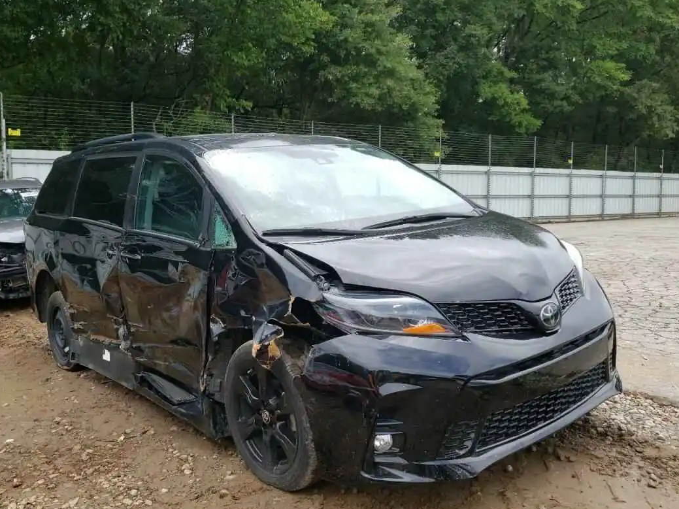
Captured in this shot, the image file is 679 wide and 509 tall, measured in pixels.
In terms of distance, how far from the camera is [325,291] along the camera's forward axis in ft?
9.50

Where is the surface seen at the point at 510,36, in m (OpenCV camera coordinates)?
(9.12, -11.62, 36.14)

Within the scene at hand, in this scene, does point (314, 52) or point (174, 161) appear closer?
point (174, 161)

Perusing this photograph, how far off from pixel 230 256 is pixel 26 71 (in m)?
19.2

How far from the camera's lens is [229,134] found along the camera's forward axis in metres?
4.32

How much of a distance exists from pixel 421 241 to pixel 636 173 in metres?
30.5

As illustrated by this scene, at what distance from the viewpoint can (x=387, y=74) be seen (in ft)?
79.3

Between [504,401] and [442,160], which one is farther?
[442,160]

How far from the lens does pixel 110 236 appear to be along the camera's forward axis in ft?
14.4

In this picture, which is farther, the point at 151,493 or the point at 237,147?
the point at 237,147

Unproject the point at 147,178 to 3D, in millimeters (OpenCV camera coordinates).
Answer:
(-1217, -480, 4176)

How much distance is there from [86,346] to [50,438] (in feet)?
2.97

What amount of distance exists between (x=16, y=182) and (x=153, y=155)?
20.4 ft

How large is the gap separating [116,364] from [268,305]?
6.02ft

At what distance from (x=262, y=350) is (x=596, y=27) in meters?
39.5

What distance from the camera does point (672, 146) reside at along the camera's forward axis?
4219cm

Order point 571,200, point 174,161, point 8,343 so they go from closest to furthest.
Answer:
point 174,161
point 8,343
point 571,200

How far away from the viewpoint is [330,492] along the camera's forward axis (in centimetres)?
317

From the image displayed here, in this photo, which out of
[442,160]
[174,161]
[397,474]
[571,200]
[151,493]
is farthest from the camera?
[571,200]

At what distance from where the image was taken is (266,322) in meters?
3.08

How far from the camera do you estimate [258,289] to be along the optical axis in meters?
3.15

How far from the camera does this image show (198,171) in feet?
12.2

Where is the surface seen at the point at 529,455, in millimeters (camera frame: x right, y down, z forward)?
(974, 1037, 3483)
